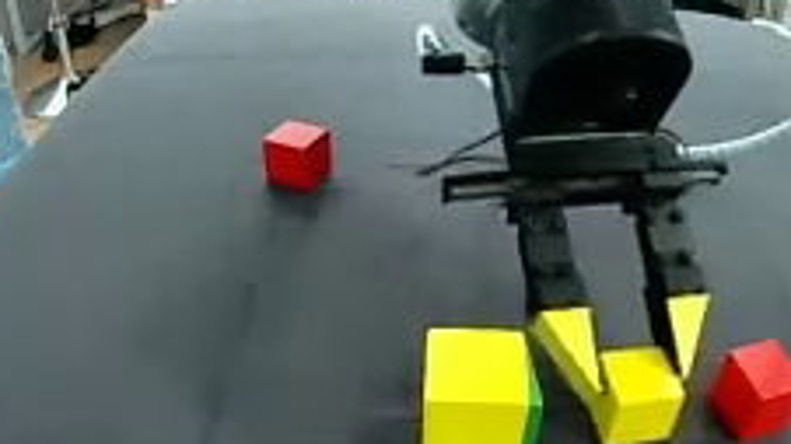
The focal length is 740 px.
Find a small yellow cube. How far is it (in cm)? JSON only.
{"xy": [638, 407], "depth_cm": 28.7}
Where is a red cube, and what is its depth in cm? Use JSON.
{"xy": [761, 389], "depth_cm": 28.5}
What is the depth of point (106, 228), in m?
0.43
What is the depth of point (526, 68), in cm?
27.6
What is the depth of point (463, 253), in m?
0.40
